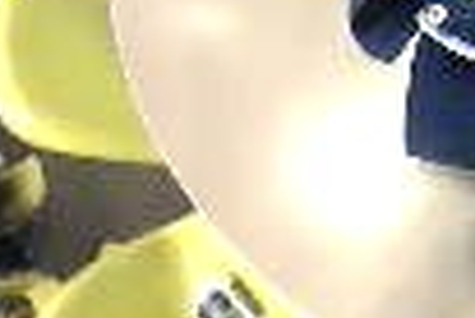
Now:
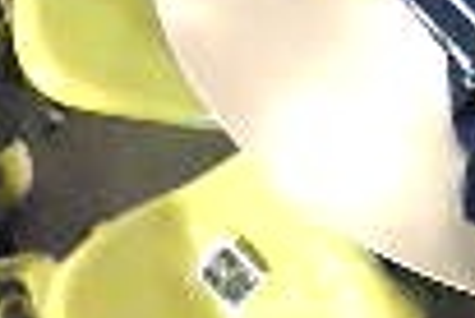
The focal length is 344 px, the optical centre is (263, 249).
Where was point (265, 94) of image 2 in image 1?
[227, 153]
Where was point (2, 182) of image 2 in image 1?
[15, 197]
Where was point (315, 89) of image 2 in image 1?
[284, 151]
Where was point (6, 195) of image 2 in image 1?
[19, 211]
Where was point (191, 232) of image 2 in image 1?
[185, 271]
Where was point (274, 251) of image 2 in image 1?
[269, 296]
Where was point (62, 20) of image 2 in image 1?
[34, 54]
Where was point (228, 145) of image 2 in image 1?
hidden
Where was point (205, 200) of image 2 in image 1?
[199, 237]
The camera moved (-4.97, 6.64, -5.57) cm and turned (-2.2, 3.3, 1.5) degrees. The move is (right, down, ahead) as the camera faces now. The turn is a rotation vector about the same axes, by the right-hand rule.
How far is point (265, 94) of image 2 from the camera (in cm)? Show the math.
Match in image 1: (227, 153)
Lens distortion: too large to triangulate
Depth by eye ≈ 32.8 cm
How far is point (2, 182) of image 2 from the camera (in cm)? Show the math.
Match in image 1: (15, 197)
Lens distortion: too large to triangulate
Depth by eye ≈ 211.1 cm
